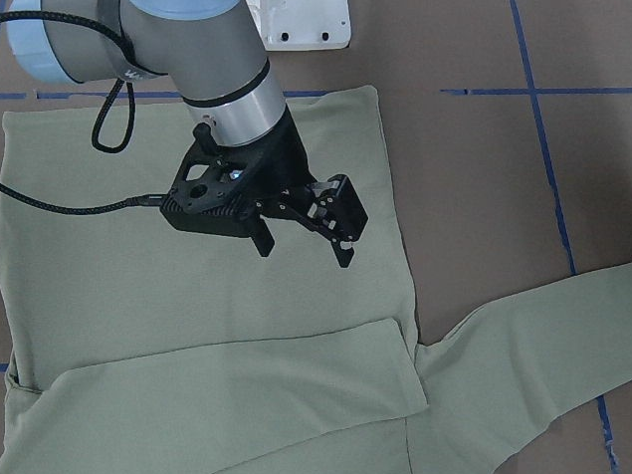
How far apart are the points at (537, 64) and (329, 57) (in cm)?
31.9
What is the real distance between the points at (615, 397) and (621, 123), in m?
0.42
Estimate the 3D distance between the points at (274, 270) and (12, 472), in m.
0.38
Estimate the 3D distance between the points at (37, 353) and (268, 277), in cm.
29.1
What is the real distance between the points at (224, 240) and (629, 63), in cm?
68.7
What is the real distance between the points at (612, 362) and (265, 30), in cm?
66.3
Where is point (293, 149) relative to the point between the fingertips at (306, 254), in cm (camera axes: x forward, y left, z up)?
-11.8, 0.9, 8.5
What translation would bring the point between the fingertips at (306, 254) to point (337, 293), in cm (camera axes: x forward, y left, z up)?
17.8, -3.8, -4.6
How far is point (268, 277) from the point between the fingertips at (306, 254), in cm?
19.0
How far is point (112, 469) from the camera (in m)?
0.77
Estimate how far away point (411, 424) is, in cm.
80.3
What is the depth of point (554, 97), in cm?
102.3
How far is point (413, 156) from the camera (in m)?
0.97
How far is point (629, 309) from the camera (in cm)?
88.1
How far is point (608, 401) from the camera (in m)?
0.83
